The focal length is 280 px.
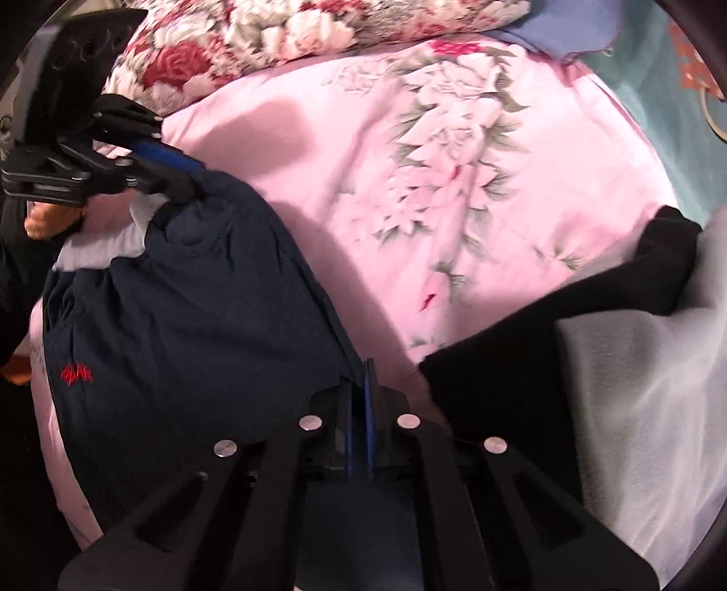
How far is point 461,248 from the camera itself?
16.4 centimetres

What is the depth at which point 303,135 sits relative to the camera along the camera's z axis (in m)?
0.20

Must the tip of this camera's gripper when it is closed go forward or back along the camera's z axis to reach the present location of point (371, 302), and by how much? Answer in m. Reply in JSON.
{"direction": "forward", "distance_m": 0.035}

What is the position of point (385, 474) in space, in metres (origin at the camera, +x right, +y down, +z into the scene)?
(0.007, 0.047, 0.064)

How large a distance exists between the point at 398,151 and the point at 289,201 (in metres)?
0.09

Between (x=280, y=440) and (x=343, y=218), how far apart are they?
14.3cm

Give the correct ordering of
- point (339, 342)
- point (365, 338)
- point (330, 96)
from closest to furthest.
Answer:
point (339, 342) → point (365, 338) → point (330, 96)

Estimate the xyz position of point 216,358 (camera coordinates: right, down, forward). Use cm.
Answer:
(-8.4, 3.6, 14.6)

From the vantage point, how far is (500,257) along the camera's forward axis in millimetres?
161

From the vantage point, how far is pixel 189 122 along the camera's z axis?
211mm

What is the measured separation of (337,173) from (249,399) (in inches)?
6.25

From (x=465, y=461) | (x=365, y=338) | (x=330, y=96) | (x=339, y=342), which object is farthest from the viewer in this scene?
(x=330, y=96)

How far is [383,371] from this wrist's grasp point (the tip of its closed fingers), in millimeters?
29

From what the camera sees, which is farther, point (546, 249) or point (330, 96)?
point (330, 96)

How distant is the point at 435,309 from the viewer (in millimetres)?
158

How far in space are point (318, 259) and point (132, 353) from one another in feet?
0.50

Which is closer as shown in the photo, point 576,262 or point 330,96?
point 576,262

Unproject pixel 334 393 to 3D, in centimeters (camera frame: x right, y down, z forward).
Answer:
(-0.9, 3.5, 9.7)

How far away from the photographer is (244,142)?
7.93 inches

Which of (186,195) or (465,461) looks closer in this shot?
(465,461)

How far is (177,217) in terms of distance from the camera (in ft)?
0.50

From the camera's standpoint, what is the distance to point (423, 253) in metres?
0.17

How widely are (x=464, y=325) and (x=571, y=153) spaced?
0.599ft

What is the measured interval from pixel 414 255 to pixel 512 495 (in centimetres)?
14.1

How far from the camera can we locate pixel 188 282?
0.15 meters

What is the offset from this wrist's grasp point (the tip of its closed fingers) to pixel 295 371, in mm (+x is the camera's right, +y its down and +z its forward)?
(-36, 3, 14)

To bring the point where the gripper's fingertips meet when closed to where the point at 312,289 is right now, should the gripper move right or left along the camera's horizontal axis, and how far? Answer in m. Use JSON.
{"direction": "left", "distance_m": 0.026}
